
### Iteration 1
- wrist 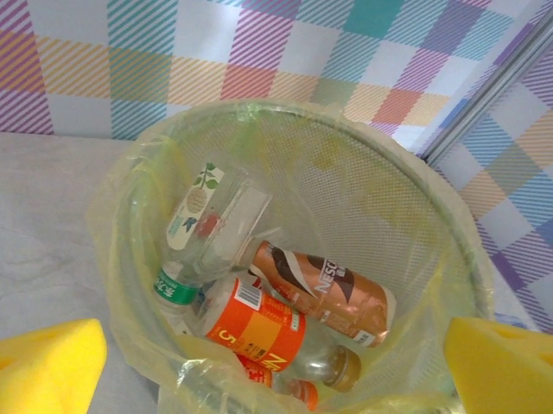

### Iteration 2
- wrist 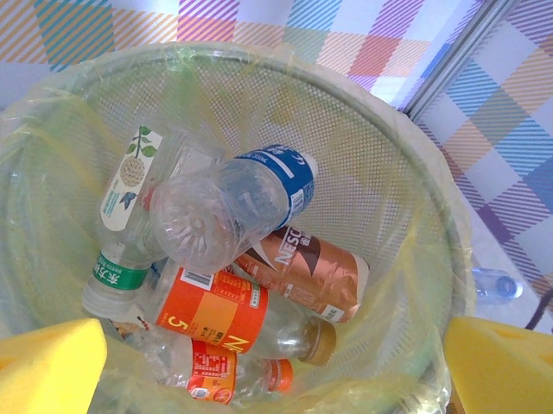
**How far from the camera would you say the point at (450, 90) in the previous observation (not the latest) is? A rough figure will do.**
Approx. 29 inches.

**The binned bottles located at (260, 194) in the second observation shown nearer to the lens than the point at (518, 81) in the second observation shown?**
Yes.

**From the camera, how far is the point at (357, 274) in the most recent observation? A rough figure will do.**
Approx. 10 inches.

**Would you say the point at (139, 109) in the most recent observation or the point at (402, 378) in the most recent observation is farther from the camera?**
The point at (139, 109) in the most recent observation.

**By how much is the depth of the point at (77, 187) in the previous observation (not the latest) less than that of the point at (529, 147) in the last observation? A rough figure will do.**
6 inches.

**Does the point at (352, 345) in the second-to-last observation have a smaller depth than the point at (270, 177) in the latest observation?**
No.

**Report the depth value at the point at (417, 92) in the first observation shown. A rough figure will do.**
Approx. 28 inches.

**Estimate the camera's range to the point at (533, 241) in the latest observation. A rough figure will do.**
Approx. 26 inches.

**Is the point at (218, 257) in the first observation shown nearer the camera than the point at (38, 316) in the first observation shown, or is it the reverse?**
The point at (218, 257) in the first observation shown.

